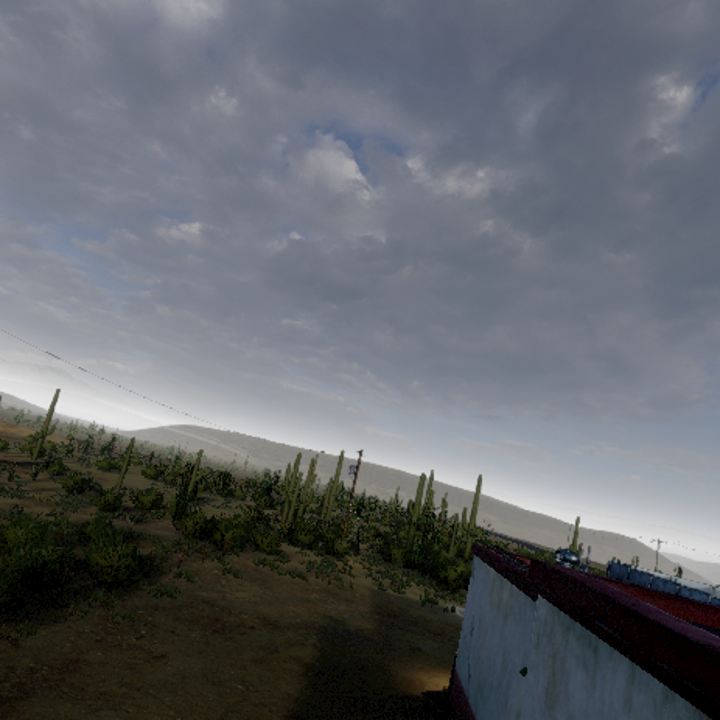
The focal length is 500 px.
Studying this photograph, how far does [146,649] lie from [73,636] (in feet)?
6.23

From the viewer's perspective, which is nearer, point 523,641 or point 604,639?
point 604,639

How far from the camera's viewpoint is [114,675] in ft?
34.9

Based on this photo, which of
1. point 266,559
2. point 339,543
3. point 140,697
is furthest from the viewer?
point 339,543

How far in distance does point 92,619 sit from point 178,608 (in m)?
3.25

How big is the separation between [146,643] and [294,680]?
4072mm

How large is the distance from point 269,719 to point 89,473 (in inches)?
2250

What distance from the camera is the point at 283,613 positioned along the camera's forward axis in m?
18.6

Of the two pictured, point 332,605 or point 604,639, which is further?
point 332,605

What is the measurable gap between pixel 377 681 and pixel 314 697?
2701mm

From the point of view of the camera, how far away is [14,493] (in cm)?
3429

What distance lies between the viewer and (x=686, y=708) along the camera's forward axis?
7.78 ft

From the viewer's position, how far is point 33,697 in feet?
29.8

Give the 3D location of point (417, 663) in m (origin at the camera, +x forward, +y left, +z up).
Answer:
(16.58, -1.85, -10.31)

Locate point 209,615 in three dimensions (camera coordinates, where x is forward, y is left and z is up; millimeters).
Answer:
(16474, 5214, -8858)

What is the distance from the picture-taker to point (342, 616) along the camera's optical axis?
20461 millimetres

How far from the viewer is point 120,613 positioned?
1478 cm

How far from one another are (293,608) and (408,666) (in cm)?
562

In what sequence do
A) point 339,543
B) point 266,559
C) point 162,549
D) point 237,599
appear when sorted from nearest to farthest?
point 237,599 < point 162,549 < point 266,559 < point 339,543

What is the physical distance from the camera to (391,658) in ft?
53.2

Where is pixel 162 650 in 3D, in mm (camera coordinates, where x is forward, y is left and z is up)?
(12478, 5193, -7695)

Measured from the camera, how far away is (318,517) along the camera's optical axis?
236 ft

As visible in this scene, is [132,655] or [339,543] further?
[339,543]
